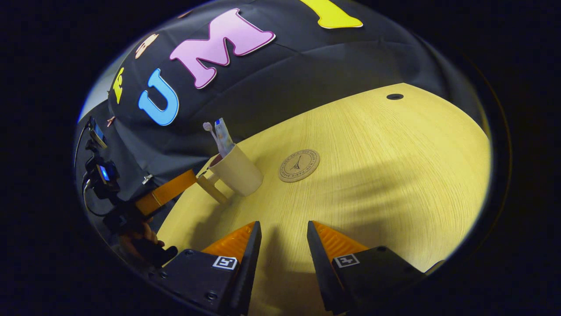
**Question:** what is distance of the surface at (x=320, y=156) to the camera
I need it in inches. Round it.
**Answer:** 11 inches.

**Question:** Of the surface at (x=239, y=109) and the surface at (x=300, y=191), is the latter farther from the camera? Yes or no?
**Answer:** No.

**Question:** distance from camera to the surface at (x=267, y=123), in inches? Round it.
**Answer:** 22 inches.

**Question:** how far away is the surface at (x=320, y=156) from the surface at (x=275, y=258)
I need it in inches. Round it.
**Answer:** 9 inches.

